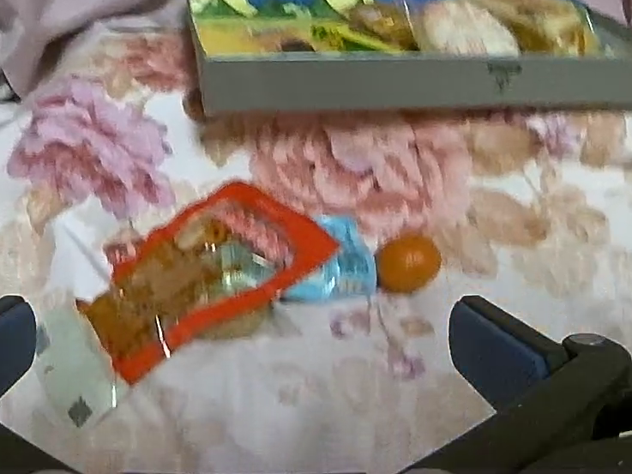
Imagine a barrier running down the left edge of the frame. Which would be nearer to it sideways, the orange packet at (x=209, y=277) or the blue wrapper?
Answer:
The orange packet
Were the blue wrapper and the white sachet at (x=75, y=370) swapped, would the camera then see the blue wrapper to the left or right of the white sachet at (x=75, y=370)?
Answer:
Left
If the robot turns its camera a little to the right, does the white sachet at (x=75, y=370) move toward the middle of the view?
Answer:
No
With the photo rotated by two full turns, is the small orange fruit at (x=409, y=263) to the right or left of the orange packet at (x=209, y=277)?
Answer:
Right
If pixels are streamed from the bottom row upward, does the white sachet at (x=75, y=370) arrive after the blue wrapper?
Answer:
No
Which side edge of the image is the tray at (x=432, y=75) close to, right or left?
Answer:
Right
